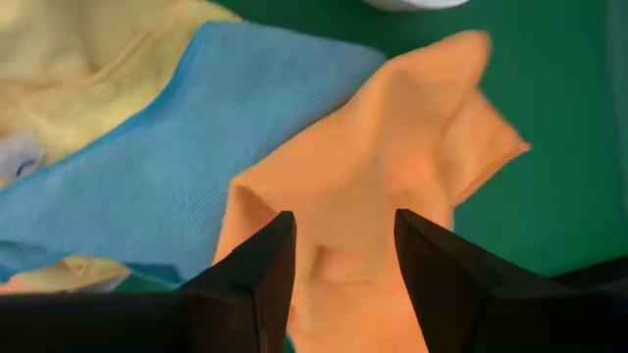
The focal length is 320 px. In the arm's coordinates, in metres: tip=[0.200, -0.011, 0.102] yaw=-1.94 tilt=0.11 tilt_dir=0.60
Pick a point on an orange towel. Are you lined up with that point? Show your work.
Orange towel: at (392, 167)
Where the gripper would land: (343, 198)
Error right in the image ≈ 0.023 m
Error up in the image ≈ 0.009 m
Image right, in the arm's axes = (cos(yaw), sin(yaw)) = (cos(-1.94), sin(-1.94)) = (-0.361, -0.933)
Image up, in the arm's axes = (-sin(yaw), cos(yaw)) = (0.933, -0.361)
Move = error right × image right + error up × image up = 0.023 × (-0.361, -0.933) + 0.009 × (0.933, -0.361) = (0.000, -0.025) m
Goal = tip + move = (0.200, -0.011) + (0.000, -0.025) = (0.200, -0.036) m
Length of the move = √(0.000² + (-0.025)²) = 0.025 m
Lined up (within 0.02 m)? 0.025 ≥ 0.02, so no
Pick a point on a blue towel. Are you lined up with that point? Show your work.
Blue towel: at (178, 147)
Where the gripper would land: (343, 198)
Error right in the image ≈ -0.075 m
Error up in the image ≈ 0.020 m
Image right, in the arm's axes = (cos(yaw), sin(yaw)) = (cos(-1.94), sin(-1.94)) = (-0.361, -0.933)
Image up, in the arm's axes = (-sin(yaw), cos(yaw)) = (0.933, -0.361)
Move = error right × image right + error up × image up = -0.075 × (-0.361, -0.933) + 0.020 × (0.933, -0.361) = (0.046, 0.063) m
Goal = tip + move = (0.200, -0.011) + (0.046, 0.063) = (0.246, 0.052) m
Length of the move = √(0.046² + 0.063²) = 0.078 m
Lined up (within 0.02 m)? 0.078 ≥ 0.02, so no
